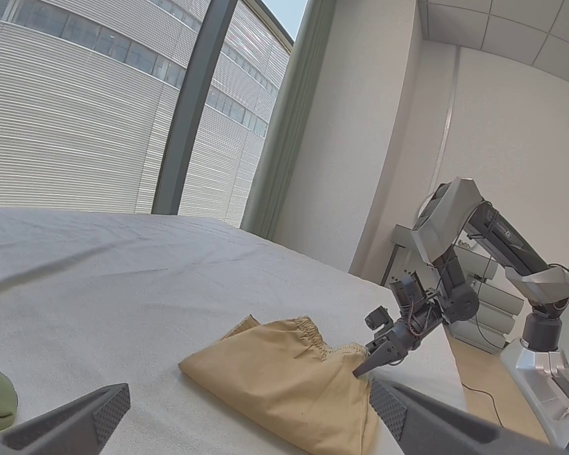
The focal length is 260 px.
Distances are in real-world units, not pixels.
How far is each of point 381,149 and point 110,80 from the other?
1.947 meters

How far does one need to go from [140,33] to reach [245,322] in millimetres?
1490

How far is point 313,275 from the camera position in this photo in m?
1.027

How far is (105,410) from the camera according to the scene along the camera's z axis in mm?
59

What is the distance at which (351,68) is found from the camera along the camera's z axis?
2.164 meters

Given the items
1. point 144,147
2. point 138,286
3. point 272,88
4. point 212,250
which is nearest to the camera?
point 138,286

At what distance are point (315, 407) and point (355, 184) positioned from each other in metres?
2.042

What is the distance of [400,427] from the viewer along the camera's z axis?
0.068 m

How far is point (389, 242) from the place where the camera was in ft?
8.872

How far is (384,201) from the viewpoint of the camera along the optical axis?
2.578 m

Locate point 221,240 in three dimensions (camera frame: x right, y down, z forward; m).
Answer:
(-0.287, 0.056, 1.154)

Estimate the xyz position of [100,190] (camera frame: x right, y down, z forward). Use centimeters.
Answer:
(-93.6, -21.6, 112.6)

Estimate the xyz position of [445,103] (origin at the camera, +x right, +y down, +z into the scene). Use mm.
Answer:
(1790, -1374, 2535)

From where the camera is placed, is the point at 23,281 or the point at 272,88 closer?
the point at 23,281

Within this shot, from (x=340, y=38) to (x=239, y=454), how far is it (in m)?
2.923

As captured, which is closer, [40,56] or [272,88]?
[40,56]

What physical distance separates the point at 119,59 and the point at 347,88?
1834 mm

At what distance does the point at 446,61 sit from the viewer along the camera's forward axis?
99.24 inches

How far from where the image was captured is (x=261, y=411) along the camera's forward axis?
0.802ft

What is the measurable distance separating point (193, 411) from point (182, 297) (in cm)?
28.6

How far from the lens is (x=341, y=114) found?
219.6 centimetres

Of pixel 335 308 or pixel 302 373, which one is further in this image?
pixel 335 308

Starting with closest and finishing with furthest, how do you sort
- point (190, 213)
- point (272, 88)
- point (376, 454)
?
point (376, 454) < point (190, 213) < point (272, 88)
